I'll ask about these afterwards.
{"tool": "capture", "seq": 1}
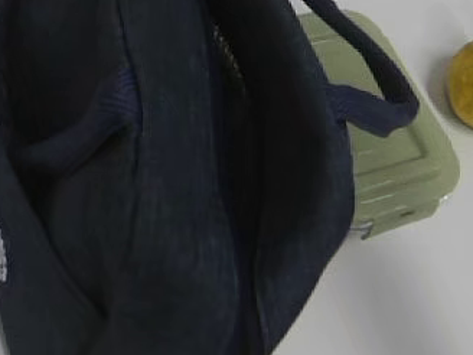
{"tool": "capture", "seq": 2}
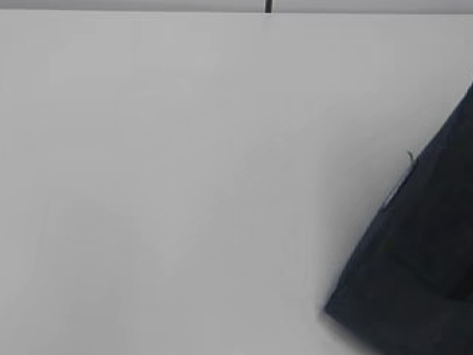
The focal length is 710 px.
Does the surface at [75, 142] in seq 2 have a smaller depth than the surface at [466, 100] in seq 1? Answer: No.
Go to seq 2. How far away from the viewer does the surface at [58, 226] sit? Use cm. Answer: 51.7
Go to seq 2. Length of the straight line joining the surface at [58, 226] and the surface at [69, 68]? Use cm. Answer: 21.1
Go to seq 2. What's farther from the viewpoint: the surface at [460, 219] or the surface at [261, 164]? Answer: surface at [261, 164]
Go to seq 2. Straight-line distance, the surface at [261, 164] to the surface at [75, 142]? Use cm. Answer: 15.6
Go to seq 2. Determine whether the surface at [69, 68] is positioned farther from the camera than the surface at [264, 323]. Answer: Yes.
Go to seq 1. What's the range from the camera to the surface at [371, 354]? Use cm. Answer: 41.3
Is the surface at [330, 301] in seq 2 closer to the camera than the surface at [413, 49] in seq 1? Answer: Yes.
